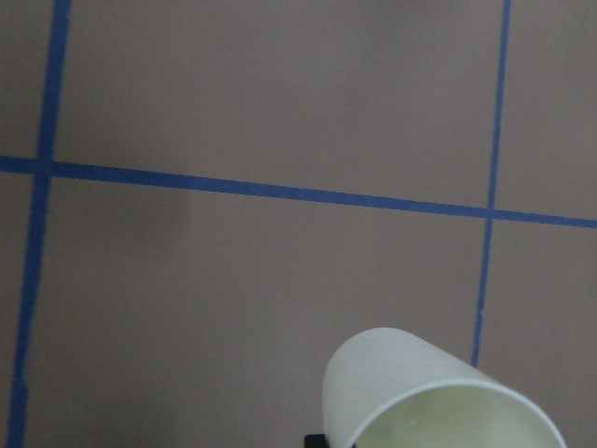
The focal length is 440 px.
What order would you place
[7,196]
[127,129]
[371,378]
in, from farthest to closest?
[127,129] → [7,196] → [371,378]

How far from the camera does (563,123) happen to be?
19.38 inches

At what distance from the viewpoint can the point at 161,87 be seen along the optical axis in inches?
12.16

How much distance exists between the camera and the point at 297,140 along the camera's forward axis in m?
0.354

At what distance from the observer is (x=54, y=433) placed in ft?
0.942

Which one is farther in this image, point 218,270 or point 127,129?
point 218,270

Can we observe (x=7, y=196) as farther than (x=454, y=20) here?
No

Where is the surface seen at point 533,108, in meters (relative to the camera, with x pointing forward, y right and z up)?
(0.470, 0.254, 0.125)

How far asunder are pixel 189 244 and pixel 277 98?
0.133 meters

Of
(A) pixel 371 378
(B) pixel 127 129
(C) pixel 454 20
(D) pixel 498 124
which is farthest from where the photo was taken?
(D) pixel 498 124

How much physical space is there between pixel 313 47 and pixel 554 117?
0.302 m

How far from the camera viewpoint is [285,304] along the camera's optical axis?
35.5cm

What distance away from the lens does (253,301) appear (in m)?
0.344

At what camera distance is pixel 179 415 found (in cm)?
32.2

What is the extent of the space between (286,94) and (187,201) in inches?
4.59

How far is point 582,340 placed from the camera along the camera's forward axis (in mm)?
522

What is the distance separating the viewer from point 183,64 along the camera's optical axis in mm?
314

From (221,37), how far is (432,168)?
222mm

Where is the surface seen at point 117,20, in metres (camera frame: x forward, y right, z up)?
(0.295, -0.122, 0.138)

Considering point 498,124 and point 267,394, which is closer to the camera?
point 267,394

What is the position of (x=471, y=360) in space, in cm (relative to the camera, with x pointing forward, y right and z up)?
(44.6, 17.7, -13.9)

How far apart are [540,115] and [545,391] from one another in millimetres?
311

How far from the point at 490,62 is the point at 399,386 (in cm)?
39.4
